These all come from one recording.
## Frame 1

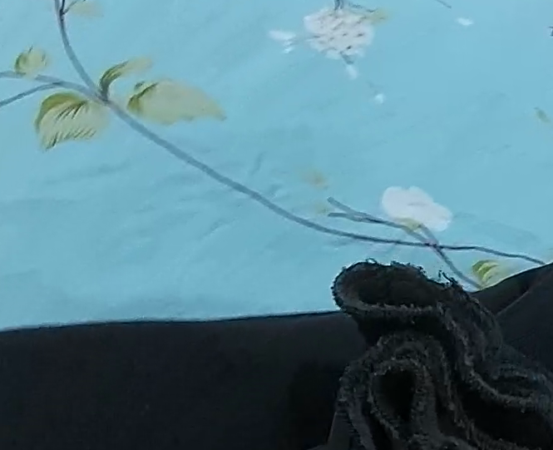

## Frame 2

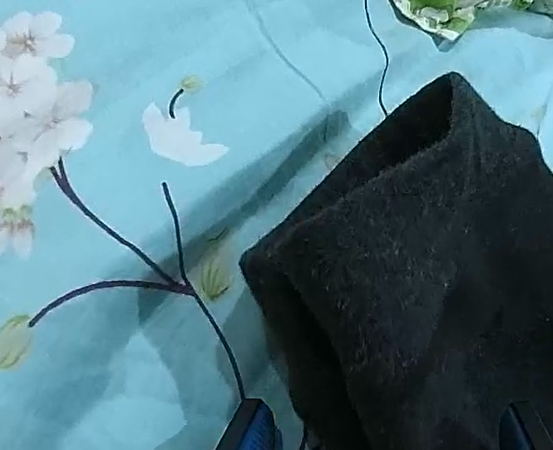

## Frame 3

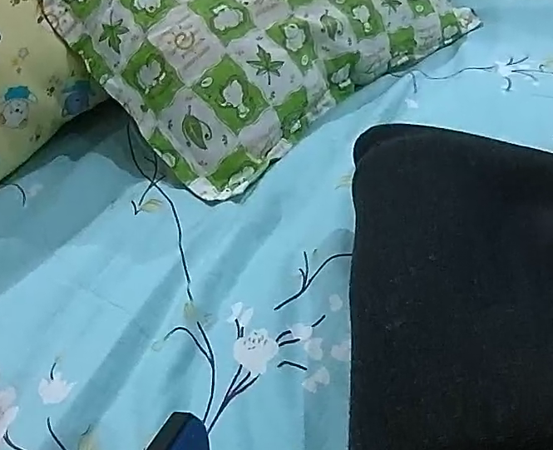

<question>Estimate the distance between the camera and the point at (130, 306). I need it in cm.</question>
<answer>26.0</answer>
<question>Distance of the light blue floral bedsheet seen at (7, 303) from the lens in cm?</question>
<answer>28.3</answer>
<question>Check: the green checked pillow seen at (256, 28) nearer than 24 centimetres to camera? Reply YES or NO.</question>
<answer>NO</answer>
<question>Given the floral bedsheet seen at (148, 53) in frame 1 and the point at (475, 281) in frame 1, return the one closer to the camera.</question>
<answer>point at (475, 281) in frame 1</answer>
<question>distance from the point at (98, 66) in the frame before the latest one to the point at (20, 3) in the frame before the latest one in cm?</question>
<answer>3.6</answer>
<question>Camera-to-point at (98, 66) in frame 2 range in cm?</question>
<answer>13.7</answer>
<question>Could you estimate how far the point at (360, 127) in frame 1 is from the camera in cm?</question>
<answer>24.5</answer>
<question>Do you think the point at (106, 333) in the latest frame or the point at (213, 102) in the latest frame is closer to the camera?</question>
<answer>point at (106, 333) in the latest frame</answer>
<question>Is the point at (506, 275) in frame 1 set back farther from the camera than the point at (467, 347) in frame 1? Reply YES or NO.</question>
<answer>YES</answer>
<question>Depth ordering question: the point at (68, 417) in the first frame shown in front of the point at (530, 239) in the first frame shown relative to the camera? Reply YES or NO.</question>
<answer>YES</answer>
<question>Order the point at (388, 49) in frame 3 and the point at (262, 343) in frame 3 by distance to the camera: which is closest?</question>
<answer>point at (262, 343) in frame 3</answer>
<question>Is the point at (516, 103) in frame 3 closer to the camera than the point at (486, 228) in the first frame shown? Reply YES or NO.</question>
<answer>NO</answer>
